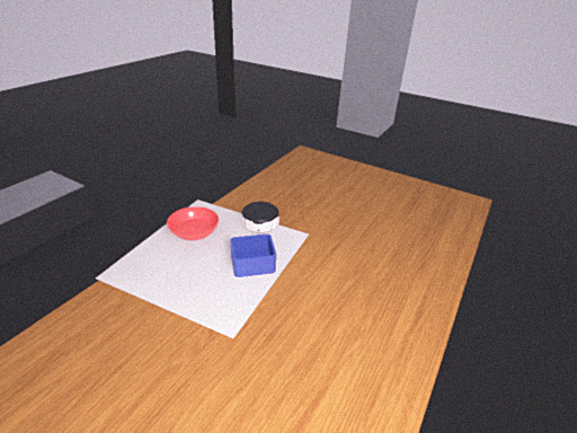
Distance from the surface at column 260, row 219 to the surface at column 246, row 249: 0.084 metres
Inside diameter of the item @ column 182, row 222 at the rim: 0.105 metres
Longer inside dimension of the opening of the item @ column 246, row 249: 0.074 metres
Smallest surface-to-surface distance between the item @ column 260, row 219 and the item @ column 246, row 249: 0.058 metres
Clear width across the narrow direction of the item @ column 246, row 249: 0.064 metres
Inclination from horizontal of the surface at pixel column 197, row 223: 2 deg
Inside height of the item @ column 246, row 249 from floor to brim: 0.038 metres
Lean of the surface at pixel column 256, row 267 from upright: 0 deg
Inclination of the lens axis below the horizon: 34 deg
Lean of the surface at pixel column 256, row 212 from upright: 90 deg
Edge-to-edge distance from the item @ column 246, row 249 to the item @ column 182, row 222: 0.068 metres
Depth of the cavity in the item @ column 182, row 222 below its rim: 0.023 metres
